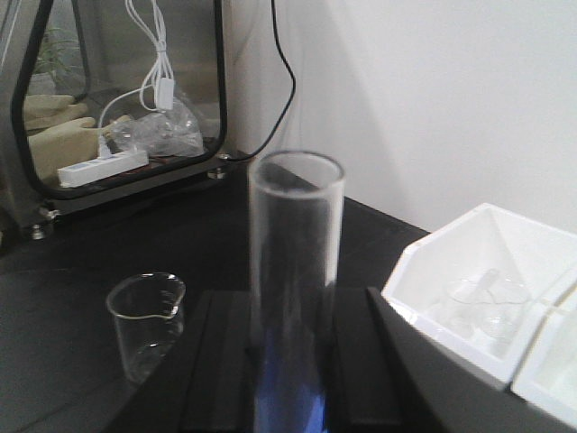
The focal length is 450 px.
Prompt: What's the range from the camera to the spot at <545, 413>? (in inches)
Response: ~15.4 in.

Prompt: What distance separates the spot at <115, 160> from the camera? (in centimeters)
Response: ~83.4 cm.

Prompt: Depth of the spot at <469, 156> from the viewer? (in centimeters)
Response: ~69.4 cm.

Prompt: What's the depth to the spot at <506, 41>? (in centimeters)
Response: ~61.2 cm.

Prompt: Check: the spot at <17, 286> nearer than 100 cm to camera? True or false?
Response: True.

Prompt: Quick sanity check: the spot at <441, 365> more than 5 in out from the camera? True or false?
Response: False.

